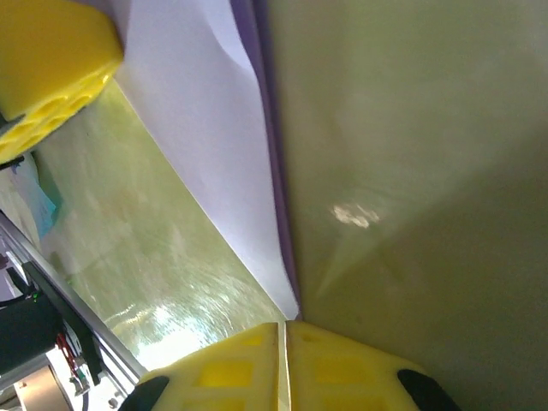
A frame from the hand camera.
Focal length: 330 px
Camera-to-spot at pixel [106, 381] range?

309 mm

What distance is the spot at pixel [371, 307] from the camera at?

72 mm

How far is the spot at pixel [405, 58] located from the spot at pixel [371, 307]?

49 mm

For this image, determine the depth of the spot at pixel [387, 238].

64 mm

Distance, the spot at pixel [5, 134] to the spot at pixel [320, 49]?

90 mm

